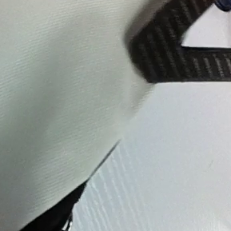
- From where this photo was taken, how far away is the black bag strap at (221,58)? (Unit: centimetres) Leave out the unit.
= 8.1
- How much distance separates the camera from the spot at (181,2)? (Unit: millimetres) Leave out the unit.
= 78
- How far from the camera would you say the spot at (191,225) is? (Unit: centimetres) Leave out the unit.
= 22.0
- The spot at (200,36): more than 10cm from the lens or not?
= yes
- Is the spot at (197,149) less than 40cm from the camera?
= yes
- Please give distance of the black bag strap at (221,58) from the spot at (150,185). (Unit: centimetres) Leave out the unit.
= 12.4
